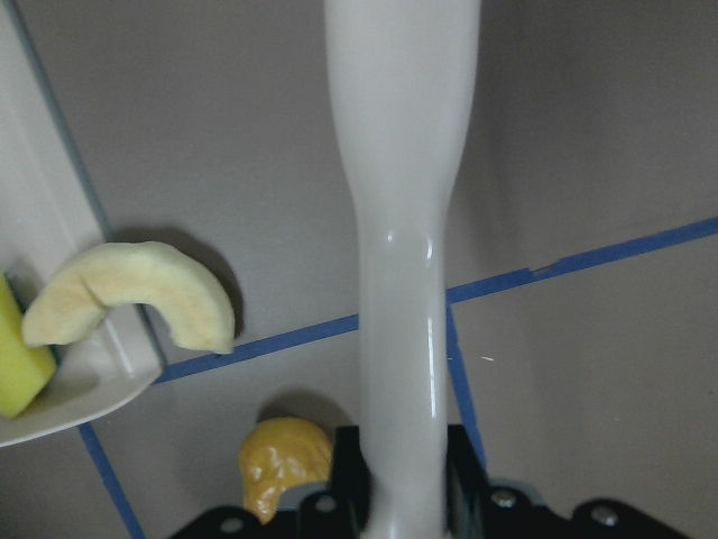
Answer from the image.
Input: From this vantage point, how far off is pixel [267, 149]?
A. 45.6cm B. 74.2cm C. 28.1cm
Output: C.
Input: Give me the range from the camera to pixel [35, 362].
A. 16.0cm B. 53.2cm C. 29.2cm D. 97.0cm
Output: C.
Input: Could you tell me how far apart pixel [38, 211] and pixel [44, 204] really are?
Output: 0.5cm.
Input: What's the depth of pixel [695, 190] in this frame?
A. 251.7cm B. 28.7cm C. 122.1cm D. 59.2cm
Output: B.
